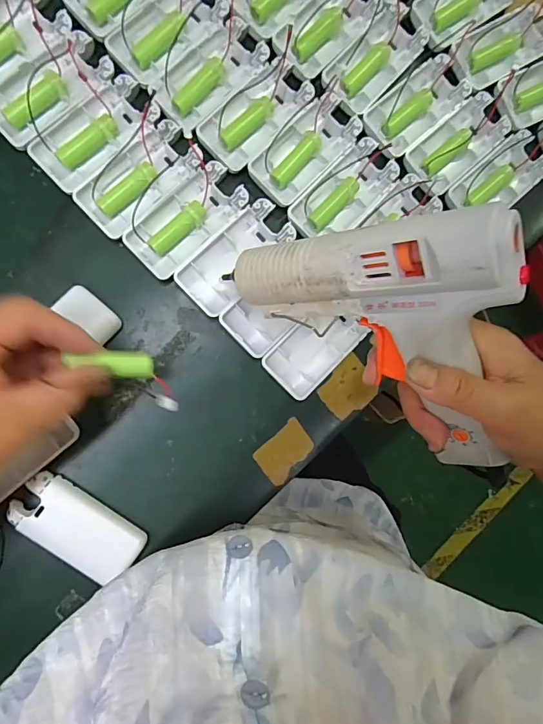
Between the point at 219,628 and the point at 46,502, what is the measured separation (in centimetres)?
16.5

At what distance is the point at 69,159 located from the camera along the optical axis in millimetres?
320

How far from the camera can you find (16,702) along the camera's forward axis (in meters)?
0.199

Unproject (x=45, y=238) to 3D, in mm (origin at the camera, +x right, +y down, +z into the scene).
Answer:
(-169, -92, 327)

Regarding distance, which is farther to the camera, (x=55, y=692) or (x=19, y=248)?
(x=19, y=248)

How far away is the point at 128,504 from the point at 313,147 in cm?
30.7

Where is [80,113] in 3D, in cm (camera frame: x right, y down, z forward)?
(-14.0, -18.3, 32.1)

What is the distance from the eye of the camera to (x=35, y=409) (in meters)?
0.221

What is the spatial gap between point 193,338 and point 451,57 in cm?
30.8

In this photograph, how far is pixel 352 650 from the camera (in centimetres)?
22.0

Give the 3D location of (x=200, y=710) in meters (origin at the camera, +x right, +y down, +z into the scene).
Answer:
(-0.030, 0.148, 0.187)

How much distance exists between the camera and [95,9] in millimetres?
324

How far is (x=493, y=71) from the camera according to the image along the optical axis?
35.9cm

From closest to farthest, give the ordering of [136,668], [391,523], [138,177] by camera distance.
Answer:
[136,668]
[138,177]
[391,523]

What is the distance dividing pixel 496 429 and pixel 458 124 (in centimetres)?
26.8

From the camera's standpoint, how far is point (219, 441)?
33.8 cm

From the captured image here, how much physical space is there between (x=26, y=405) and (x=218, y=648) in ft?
0.494

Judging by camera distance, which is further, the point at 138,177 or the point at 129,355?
the point at 138,177

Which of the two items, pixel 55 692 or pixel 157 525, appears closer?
pixel 55 692

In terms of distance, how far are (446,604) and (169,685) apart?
0.155 m

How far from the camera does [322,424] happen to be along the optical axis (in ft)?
1.145

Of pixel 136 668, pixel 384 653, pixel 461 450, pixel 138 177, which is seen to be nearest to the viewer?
pixel 136 668

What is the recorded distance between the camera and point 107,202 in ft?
1.050
